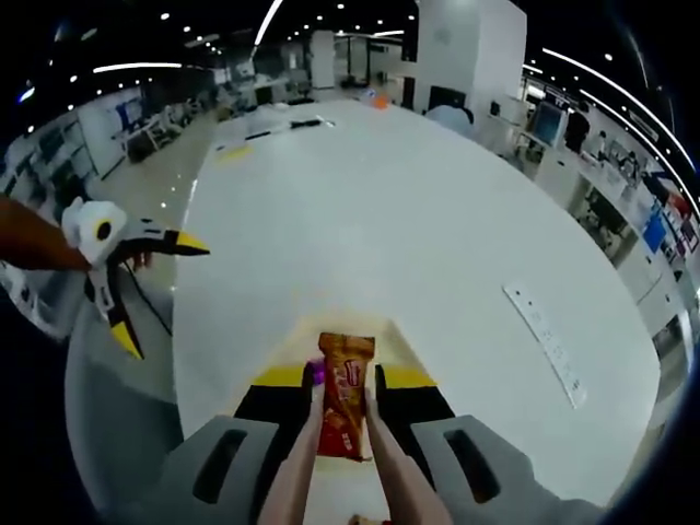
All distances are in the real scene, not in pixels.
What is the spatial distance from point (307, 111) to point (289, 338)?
1.374m

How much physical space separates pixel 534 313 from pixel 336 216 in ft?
1.468

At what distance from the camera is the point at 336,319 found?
0.301 meters

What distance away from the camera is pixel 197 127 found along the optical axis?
430.6 cm

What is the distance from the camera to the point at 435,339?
306mm

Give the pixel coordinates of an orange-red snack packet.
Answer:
(348, 366)

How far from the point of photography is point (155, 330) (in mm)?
279

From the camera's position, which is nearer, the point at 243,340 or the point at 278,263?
the point at 243,340

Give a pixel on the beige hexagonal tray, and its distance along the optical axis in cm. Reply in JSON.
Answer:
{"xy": [391, 340], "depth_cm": 29.1}

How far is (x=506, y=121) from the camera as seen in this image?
1596 millimetres

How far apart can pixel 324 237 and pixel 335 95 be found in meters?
5.776

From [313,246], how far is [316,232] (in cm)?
3.8

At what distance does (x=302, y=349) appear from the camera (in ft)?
0.944

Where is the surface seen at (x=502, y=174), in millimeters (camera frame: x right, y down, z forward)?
(575, -332, 669)

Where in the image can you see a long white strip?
[546, 343]

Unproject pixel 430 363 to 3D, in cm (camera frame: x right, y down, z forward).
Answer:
(11.4, 13.6, 28.3)

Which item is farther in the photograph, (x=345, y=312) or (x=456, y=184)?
(x=456, y=184)

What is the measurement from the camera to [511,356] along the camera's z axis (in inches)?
10.87

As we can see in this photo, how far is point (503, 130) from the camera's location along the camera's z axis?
190.9 centimetres
